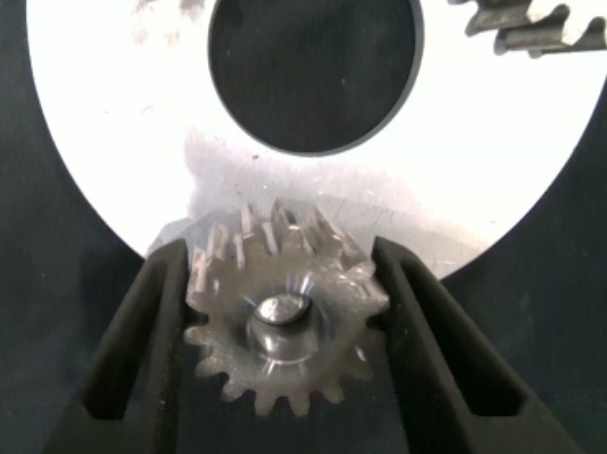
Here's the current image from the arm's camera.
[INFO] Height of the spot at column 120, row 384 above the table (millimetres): 71
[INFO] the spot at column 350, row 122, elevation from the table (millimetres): 0
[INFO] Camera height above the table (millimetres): 143
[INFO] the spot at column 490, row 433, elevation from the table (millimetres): 81
